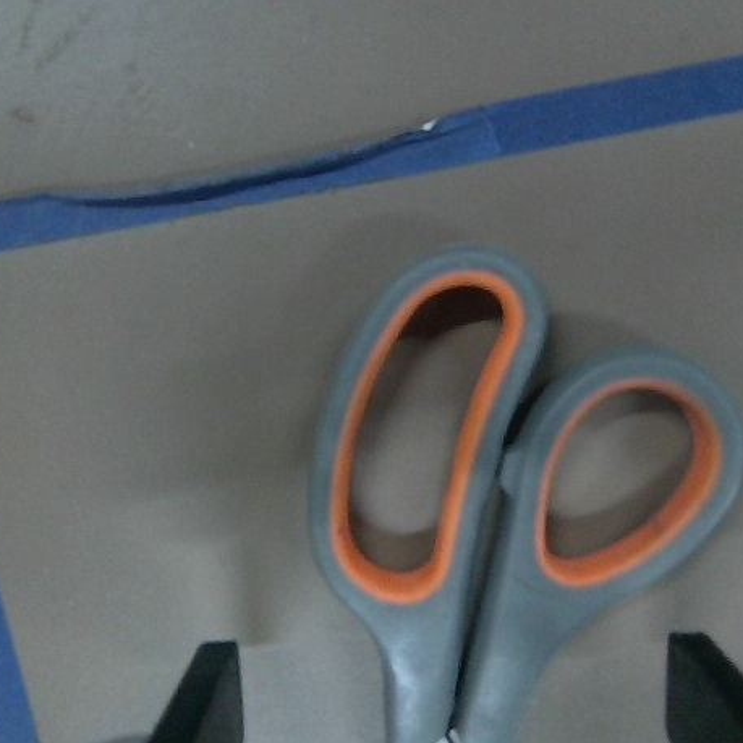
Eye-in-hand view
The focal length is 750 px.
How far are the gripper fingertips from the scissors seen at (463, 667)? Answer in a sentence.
The gap from the gripper tips to the scissors seen at (463, 667) is around 1 centimetre.
